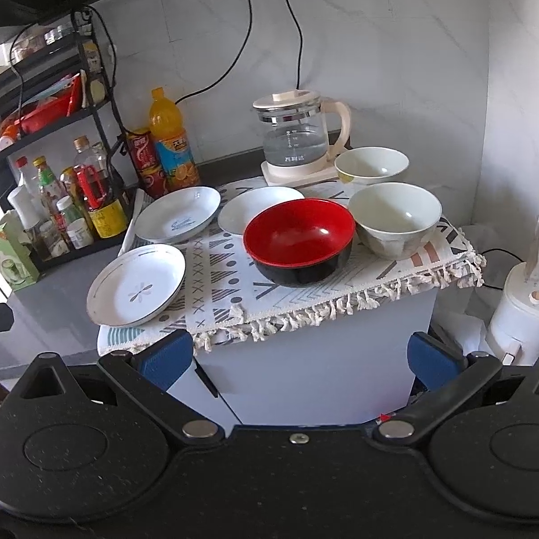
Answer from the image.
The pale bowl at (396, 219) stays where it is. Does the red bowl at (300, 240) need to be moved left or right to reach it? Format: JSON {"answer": "right"}
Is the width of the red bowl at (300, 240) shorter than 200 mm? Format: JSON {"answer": true}
